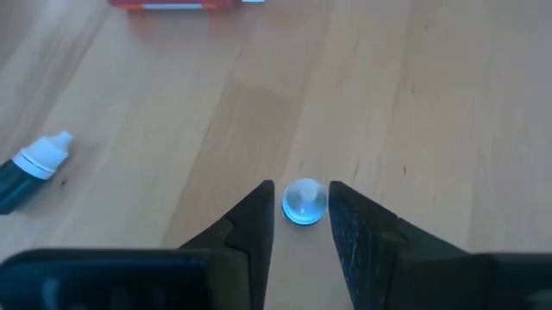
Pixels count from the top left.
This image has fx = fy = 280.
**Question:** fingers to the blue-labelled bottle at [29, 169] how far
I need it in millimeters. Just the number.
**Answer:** 137

